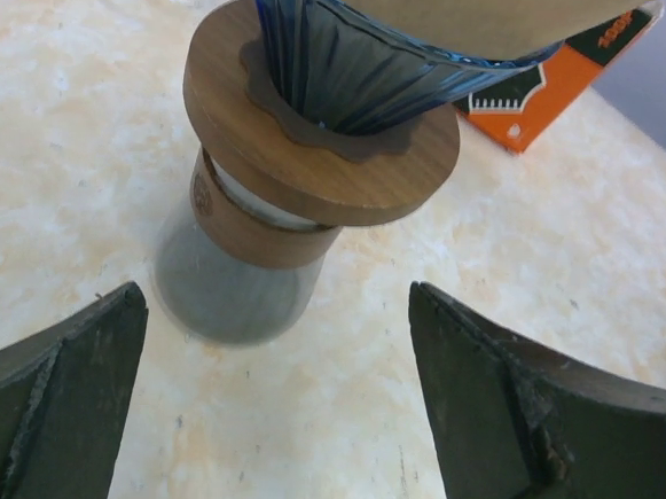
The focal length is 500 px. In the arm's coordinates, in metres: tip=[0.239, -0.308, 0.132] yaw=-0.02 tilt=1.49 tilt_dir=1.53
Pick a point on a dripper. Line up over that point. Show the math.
Dripper: at (354, 63)
Going straight down, the gripper lands at: (209, 404)
Offset right in the image ≈ 0.002 m
Offset up in the image ≈ 0.032 m
Image right, in the arm's axes = (cos(yaw), sin(yaw)) = (cos(-0.02), sin(-0.02)) = (1.000, -0.020)
Image up, in the arm's axes = (-sin(yaw), cos(yaw)) = (0.020, 1.000)
Move = offset right × image right + offset up × image up = 0.002 × (1.000, -0.020) + 0.032 × (0.020, 1.000) = (0.003, 0.032) m
New position = tip + move = (0.239, -0.308) + (0.003, 0.032) = (0.242, -0.276) m
Distance to move = √(0.003² + 0.032²) = 0.032 m
Lined up before the move (within 0.02 m)? 0.032 ≥ 0.02, so no
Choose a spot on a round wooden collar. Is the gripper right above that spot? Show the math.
Round wooden collar: at (297, 161)
Going straight down, the gripper lands at: (209, 404)
Offset right in the image ≈ -0.001 m
Offset up in the image ≈ 0.031 m
Image right, in the arm's axes = (cos(yaw), sin(yaw)) = (cos(-0.02), sin(-0.02)) = (1.000, -0.020)
Image up, in the arm's axes = (-sin(yaw), cos(yaw)) = (0.020, 1.000)
Move = offset right × image right + offset up × image up = -0.001 × (1.000, -0.020) + 0.031 × (0.020, 1.000) = (0.000, 0.031) m
New position = tip + move = (0.239, -0.308) + (0.000, 0.031) = (0.239, -0.277) m
Distance to move = √(0.000² + 0.031²) = 0.031 m
Lined up (within 0.02 m)? 0.031 ≥ 0.02, so no
